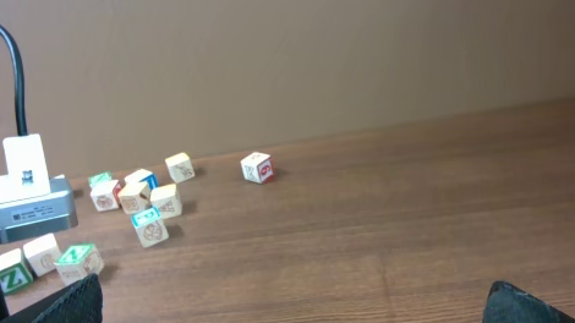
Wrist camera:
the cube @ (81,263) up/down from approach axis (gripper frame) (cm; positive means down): 19.3
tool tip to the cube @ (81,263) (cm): 37.7
